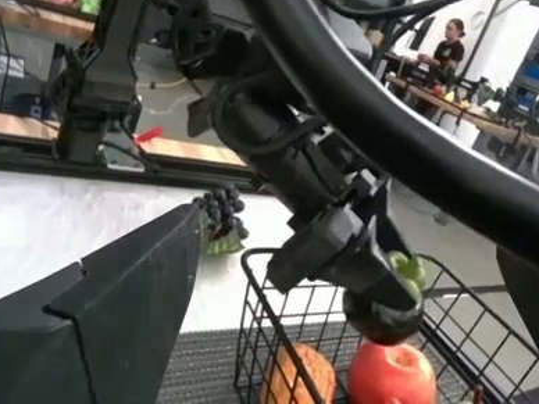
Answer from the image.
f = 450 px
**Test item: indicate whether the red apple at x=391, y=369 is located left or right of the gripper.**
Looks like right.

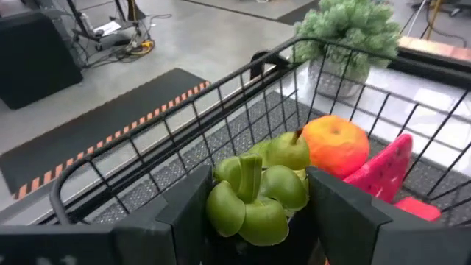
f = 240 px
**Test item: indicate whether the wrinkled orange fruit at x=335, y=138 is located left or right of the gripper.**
Looks like right.

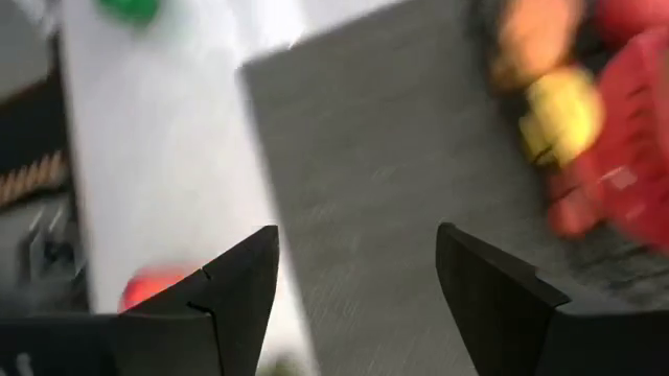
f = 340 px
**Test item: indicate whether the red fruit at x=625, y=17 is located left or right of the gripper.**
Looks like right.

